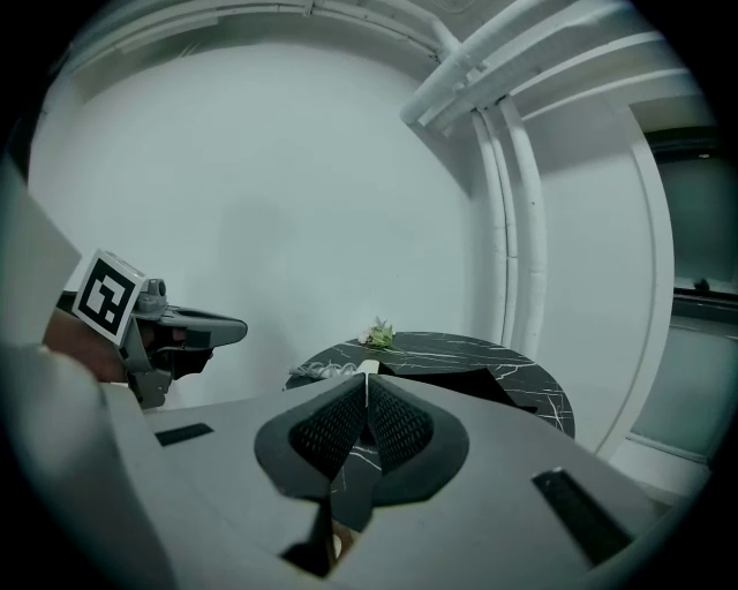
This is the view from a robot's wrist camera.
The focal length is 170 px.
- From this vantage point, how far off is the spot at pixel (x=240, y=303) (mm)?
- 596 mm
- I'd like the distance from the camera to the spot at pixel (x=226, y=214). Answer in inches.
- 21.2 in
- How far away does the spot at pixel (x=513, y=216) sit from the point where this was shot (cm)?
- 63.7 cm
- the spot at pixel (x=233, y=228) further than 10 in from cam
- yep
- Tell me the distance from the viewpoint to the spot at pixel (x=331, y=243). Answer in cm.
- 72.0 cm
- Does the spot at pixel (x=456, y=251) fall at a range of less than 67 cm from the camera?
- nope
